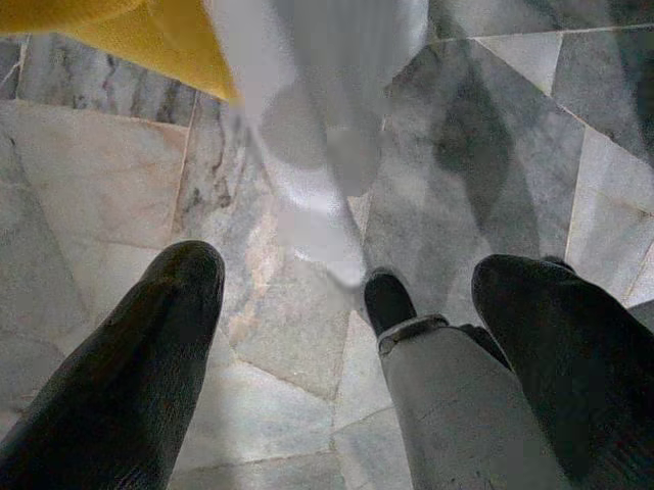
Tell me how far into the scene the spot at <502, 237> sits, measured from the camera. Answer in millimetres. Just the number. Answer: 621
From the camera, how far is the spot at <300, 336> in millimetres? Just the number. Answer: 635
Give the 3D distance separating the spot at <300, 336> and the spot at <150, 105>. Answer in millimetres. Just the number. Answer: 428
How far off is the spot at <150, 105> from whoever took this picture in millimetres? Just the number. Answer: 641
Estimate the distance from the camera to the spot at <622, 148>. Answer in millimetres. Just the number. Answer: 612
How much distance lies between the spot at <593, 75> and the spot at <622, 148>, point to point in millimetres? Just the number. Answer: 119
Does the gap between the lens and the spot at <593, 75> exceed 1000 millimeters? Answer: Nope.
